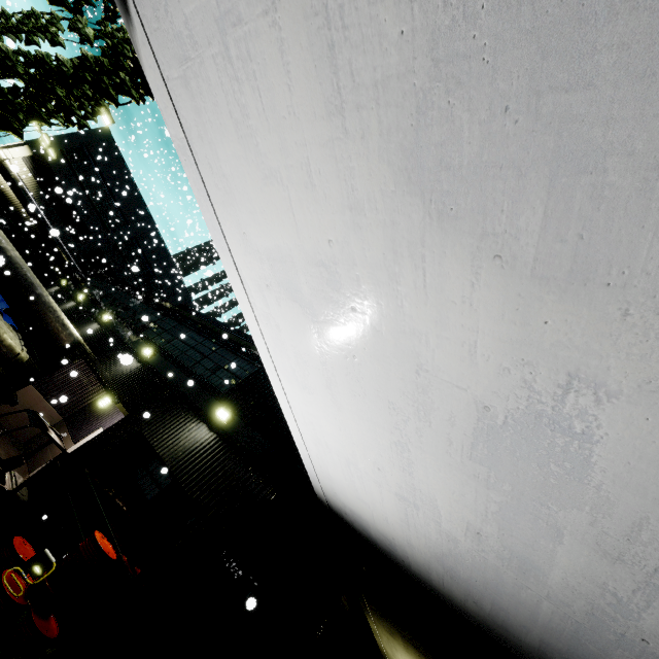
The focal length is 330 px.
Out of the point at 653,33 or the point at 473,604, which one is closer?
the point at 653,33

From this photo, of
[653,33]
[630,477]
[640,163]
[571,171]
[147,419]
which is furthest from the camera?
[147,419]

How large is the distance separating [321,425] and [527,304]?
2927 millimetres

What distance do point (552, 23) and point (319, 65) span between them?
98 cm

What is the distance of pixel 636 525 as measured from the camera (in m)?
1.70

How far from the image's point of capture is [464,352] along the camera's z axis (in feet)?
6.16

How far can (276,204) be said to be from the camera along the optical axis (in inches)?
92.2

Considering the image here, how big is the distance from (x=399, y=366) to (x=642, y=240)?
4.82 feet

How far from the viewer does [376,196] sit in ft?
5.70

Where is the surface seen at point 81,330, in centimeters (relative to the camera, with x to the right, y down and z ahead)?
(-1251, 3, 1664)

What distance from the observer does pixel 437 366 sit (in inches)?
82.1

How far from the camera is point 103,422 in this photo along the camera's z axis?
13289mm

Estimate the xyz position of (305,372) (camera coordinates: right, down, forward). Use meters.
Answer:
(-0.25, 0.45, 3.47)

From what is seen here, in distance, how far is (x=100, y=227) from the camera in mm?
30266

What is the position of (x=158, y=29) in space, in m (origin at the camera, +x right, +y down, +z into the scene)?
(-1.16, -2.03, 2.23)

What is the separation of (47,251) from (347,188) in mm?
36141

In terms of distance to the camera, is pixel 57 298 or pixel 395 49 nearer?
pixel 395 49

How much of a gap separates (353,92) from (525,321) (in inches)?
52.5

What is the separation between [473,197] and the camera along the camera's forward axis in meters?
1.41

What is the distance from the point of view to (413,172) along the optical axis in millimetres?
1531

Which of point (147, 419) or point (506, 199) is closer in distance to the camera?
point (506, 199)

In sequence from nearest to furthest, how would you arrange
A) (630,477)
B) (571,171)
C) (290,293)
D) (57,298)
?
(571,171) → (630,477) → (290,293) → (57,298)

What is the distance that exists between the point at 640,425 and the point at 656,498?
17.5 inches
